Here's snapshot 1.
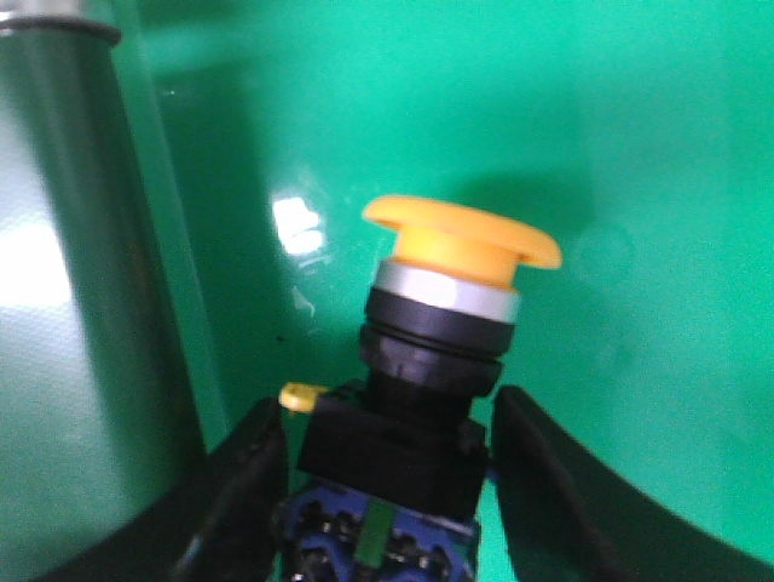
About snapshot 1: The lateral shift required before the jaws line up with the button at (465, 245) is 1.2 cm right.
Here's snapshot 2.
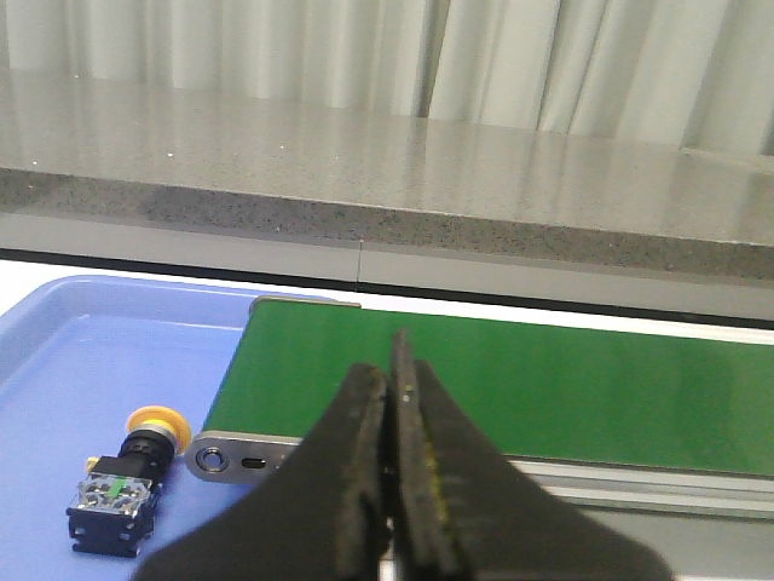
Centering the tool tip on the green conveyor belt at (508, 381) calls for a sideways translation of 7.7 cm right.
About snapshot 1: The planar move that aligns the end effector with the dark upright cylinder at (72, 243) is 5.3 cm left and 4.2 cm up.
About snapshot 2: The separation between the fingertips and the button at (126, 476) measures 24.9 cm.
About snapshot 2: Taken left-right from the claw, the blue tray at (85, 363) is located 22.0 cm left.
